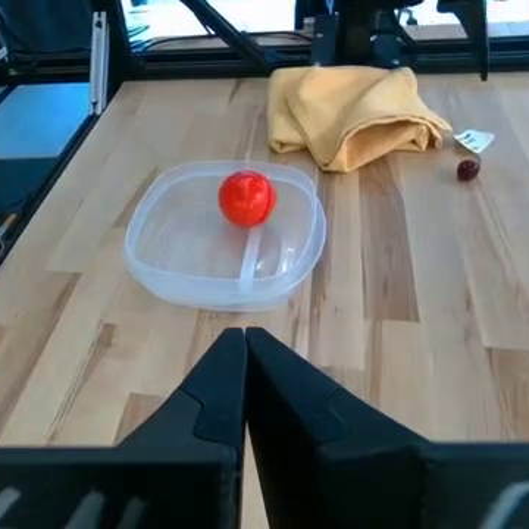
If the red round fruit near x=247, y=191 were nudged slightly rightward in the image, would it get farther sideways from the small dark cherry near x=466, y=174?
no

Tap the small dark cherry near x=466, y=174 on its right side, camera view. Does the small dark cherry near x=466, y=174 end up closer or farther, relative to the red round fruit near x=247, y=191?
closer

